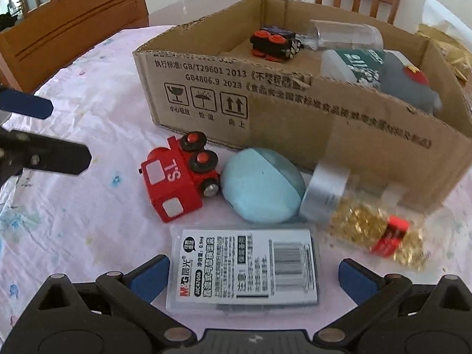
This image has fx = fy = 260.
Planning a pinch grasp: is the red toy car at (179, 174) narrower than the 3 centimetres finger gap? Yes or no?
No.

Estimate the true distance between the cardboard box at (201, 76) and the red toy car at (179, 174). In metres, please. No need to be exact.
~0.07 metres.

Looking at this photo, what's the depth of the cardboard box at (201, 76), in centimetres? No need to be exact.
~16 centimetres.

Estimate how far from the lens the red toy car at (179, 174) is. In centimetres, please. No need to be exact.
~15 centimetres.

